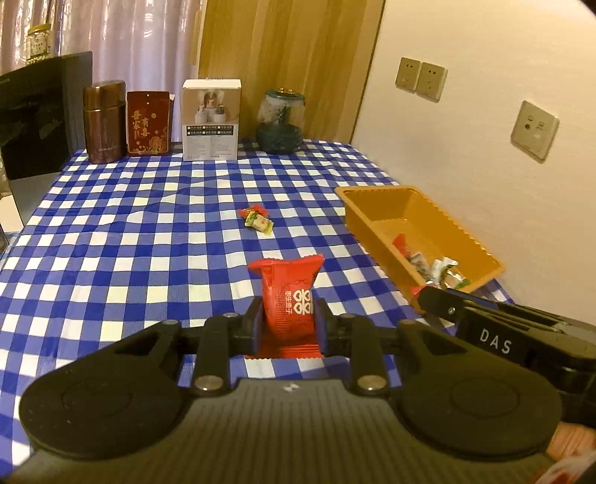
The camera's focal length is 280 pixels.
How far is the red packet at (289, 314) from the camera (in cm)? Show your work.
Real size: about 5.5 cm
Edges: (286, 260), (293, 358)
Size in the image = sqrt((293 - 286)^2 + (358 - 260)^2) = 98 px
Distance from the camera = focal length * real size / size in the image = 280 * 5.5 / 98 = 15.7 cm
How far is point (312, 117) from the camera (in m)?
0.798
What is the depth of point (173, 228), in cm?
42.3
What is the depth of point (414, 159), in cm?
64.0
